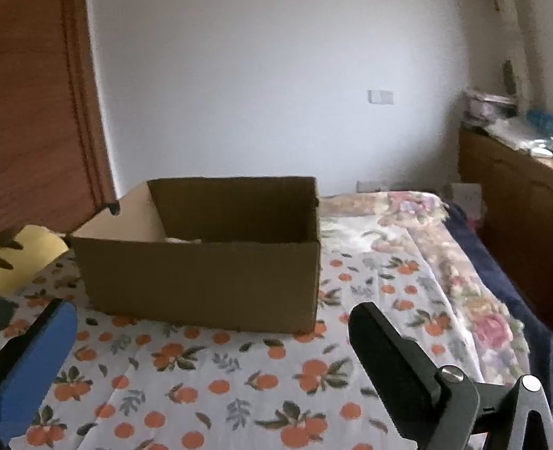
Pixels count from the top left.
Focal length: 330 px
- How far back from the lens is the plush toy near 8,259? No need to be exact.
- 0.60 metres
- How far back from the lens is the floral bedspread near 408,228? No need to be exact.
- 1.20 metres
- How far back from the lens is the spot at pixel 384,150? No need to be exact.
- 2.11 metres
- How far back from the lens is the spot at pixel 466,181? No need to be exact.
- 1.96 metres
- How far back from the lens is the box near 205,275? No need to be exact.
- 0.35 metres
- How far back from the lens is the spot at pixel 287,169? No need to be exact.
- 2.22 metres
